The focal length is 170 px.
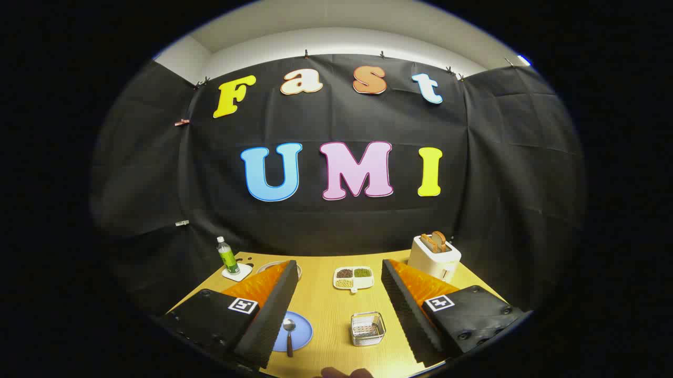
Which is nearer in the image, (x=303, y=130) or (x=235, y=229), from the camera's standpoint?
(x=303, y=130)

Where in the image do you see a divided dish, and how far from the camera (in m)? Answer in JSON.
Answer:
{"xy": [353, 277], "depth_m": 0.608}

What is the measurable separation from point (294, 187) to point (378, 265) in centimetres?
58.2

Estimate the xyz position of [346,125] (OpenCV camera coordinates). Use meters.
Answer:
(0.026, -0.390, 0.769)

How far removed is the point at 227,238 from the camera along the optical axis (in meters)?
0.852

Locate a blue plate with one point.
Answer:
(302, 332)

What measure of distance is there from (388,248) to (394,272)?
0.865m

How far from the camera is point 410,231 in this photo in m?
0.891

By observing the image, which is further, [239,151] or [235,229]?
[235,229]

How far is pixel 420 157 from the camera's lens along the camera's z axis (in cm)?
81.5

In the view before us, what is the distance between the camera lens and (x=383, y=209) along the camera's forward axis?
85.9 cm

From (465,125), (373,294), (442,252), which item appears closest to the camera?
(442,252)

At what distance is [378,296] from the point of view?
0.495 meters

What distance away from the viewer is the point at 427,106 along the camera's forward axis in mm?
751

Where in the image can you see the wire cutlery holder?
[368, 328]

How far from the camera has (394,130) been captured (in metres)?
0.781

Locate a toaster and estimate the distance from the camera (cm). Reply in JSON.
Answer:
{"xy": [434, 256], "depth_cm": 45.4}

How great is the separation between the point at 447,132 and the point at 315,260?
1.086m

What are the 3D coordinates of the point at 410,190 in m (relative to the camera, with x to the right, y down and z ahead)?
(0.365, -0.035, 0.847)

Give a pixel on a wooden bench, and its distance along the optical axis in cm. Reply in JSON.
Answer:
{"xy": [325, 310], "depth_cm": 43.6}

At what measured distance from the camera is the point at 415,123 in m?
0.775

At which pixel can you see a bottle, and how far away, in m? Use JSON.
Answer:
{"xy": [227, 255], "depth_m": 0.579}

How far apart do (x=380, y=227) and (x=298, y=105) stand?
83.5cm
